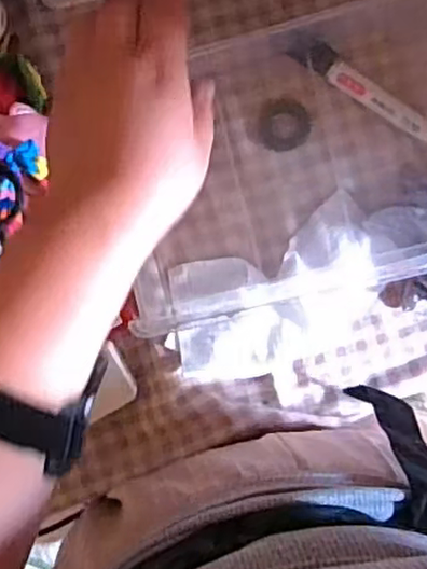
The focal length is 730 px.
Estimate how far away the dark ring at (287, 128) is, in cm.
50.5
